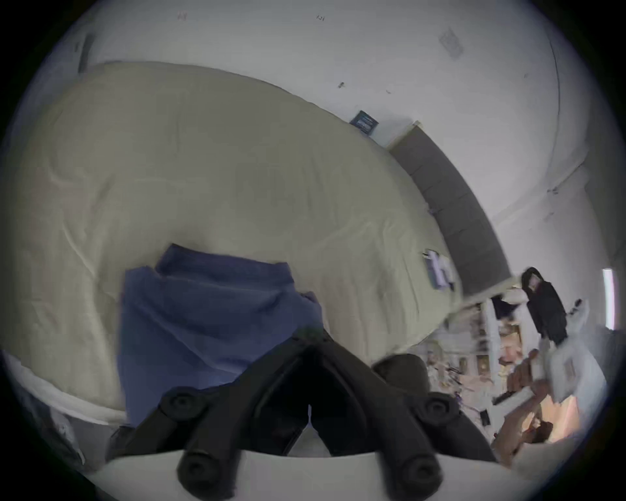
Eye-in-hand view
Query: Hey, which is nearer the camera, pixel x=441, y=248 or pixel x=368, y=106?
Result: pixel x=441, y=248
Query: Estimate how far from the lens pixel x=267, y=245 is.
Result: 10.2 inches
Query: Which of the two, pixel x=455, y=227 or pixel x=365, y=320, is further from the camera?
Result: pixel x=455, y=227
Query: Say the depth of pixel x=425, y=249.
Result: 25.8 inches
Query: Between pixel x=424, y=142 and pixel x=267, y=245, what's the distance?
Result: 48.7 inches
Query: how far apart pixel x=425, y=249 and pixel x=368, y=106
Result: 37.5 inches
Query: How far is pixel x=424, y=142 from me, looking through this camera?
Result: 36.2 inches
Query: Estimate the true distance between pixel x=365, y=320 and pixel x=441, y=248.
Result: 26.8 inches
